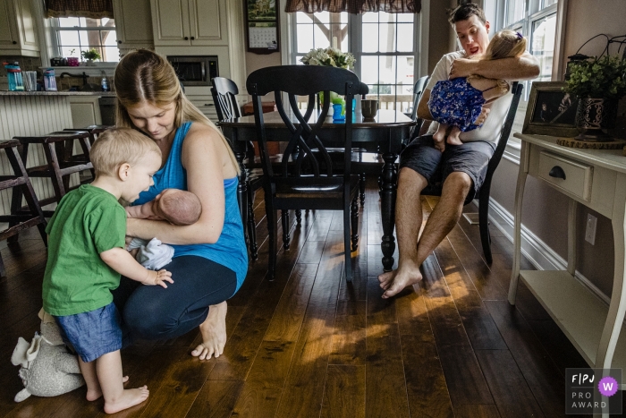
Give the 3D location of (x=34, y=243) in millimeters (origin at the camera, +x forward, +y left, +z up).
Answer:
(3033, 1748, -219)

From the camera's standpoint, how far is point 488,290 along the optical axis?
7.27 feet

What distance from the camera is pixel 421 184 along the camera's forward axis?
2295 mm

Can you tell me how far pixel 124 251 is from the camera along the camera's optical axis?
1301 millimetres

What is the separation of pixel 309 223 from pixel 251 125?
1.20 meters

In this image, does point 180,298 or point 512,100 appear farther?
point 512,100

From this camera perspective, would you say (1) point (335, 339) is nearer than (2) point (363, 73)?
Yes

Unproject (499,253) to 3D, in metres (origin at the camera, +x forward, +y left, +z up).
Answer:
(2.69, -1.04, -0.25)

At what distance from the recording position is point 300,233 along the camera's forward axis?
3.21 metres

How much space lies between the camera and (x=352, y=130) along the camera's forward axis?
230 centimetres

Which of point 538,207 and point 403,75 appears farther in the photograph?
point 403,75

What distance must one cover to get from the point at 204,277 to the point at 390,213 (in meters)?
1.16

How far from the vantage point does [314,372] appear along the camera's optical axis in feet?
5.24

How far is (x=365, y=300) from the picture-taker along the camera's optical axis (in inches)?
85.1

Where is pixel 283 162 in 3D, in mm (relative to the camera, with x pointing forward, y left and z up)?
(2334, 145, 225)

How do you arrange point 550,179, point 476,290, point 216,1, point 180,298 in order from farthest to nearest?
point 216,1 > point 476,290 > point 550,179 > point 180,298

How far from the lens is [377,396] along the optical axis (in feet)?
4.81

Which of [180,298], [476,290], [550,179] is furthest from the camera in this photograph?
[476,290]

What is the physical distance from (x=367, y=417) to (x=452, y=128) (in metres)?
1.52

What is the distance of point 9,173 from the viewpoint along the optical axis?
3.18 m

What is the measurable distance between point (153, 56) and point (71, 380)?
3.38 ft

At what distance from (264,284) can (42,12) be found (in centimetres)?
519

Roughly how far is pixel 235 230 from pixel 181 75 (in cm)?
425
